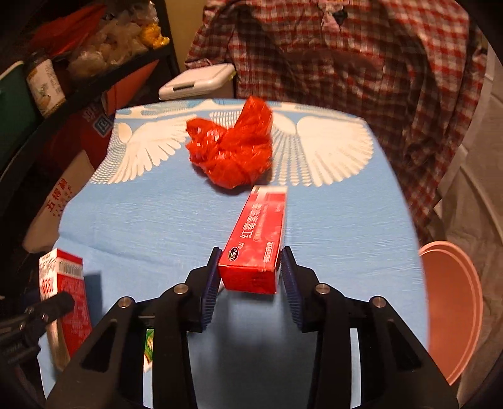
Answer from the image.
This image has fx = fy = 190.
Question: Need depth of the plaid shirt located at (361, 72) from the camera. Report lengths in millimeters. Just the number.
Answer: 349

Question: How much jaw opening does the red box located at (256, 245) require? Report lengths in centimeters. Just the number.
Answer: 3.4

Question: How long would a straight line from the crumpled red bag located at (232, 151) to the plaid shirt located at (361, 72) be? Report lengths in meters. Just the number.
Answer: 0.449

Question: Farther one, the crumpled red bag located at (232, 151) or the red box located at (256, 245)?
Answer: crumpled red bag

